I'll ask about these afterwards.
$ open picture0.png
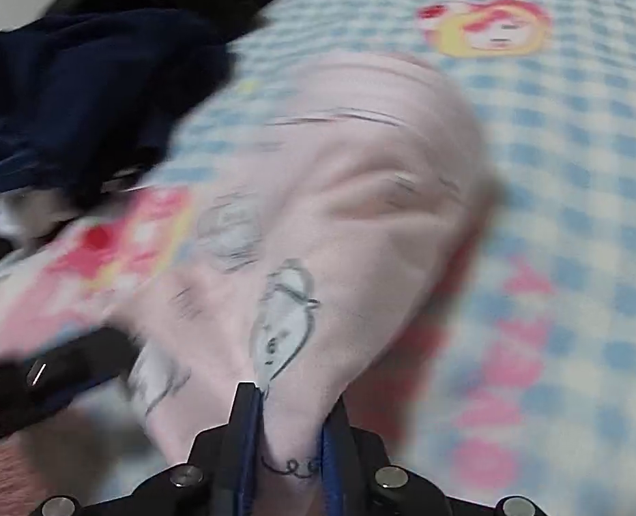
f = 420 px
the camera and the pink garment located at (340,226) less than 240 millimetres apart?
yes
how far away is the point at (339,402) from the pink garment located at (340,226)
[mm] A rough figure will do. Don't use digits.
fifty-three millimetres
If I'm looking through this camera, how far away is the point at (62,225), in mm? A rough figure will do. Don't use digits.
three hundred thirty-five millimetres
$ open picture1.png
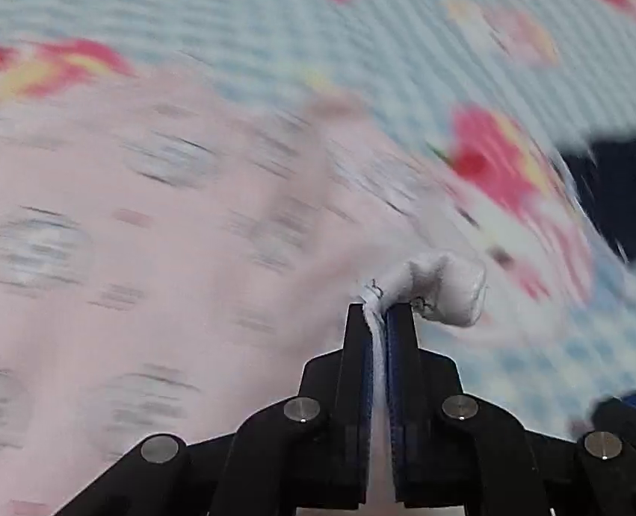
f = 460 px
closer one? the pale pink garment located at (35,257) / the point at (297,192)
the pale pink garment located at (35,257)
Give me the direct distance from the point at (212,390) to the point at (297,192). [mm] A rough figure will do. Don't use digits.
one hundred fourteen millimetres
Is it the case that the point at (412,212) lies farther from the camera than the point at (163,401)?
yes
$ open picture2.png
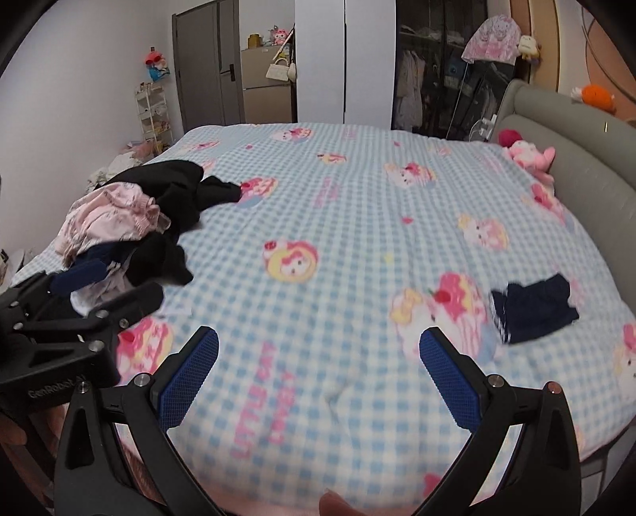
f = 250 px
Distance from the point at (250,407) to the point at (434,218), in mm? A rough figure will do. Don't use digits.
five hundred ninety-two millimetres
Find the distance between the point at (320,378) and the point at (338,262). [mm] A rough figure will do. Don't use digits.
two hundred thirty millimetres
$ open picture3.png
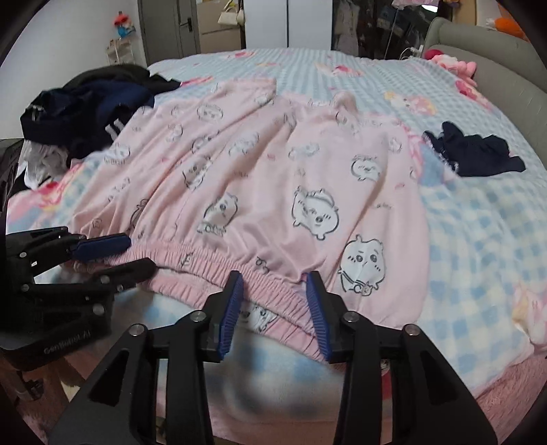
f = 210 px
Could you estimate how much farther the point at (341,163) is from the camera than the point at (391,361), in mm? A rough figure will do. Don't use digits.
one hundred fifteen millimetres
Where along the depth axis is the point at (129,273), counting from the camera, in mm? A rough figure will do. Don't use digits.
one hundred fifteen millimetres
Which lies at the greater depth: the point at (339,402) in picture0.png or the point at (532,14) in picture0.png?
the point at (532,14) in picture0.png
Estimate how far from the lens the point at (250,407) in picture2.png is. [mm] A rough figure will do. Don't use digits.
two hundred sixty-four millimetres
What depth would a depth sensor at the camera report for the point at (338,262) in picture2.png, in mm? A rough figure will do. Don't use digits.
four hundred sixty-eight millimetres
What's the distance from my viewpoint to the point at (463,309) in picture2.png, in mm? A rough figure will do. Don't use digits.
three hundred sixty-four millimetres
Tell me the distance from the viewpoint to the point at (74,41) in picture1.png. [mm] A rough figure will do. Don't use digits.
two hundred seventy-nine millimetres
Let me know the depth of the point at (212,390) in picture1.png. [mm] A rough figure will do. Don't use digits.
one hundred seventy-one millimetres
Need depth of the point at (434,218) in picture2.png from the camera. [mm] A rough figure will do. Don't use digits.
five hundred eighty-five millimetres
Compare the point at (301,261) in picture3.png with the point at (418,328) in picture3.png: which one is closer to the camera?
the point at (418,328) in picture3.png
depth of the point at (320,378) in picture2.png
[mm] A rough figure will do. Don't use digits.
two hundred ninety-seven millimetres
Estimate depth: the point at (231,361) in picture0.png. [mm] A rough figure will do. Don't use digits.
one hundred thirty-three millimetres
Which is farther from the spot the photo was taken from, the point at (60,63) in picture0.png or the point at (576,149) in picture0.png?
the point at (60,63) in picture0.png
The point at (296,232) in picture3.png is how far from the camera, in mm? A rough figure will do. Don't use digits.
one hundred thirty-eight millimetres
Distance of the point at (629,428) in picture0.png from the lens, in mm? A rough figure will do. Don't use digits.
one hundred five millimetres
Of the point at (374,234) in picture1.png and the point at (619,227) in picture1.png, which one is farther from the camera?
the point at (619,227) in picture1.png
